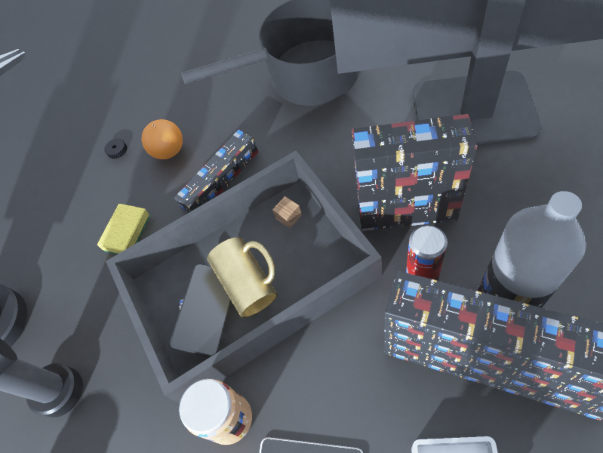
depth to the spot at [299, 250]: 87.4 cm
the pot located at [293, 43] depth (from camera): 111.7 cm
distance the pot located at [293, 43] to the can located at [426, 251]: 64.5 cm
closest between the can located at [426, 251] and the gear located at [115, 148]: the can
distant one of the box located at [413, 171], the spot at [456, 294]: the box located at [413, 171]
the spot at [448, 193]/the spot at [597, 392] closer to camera: the spot at [597, 392]
